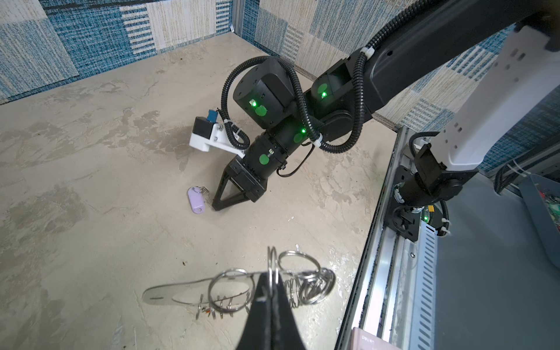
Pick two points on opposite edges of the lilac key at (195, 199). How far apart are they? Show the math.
True span ≈ 4.8 cm
Opposite edges: (193, 187), (199, 214)
Apparent span = √((199 - 193)² + (214 - 187)²) = 28 px
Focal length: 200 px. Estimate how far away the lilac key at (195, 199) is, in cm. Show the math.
Depth = focal length · true span / apparent span = 200 · 4.8 / 28 = 34.3 cm
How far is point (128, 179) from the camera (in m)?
0.344
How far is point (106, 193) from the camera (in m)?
0.323
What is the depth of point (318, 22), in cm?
62.2
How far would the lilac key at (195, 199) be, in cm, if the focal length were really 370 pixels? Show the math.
Depth = focal length · true span / apparent span = 370 · 4.8 / 28 = 63.4 cm
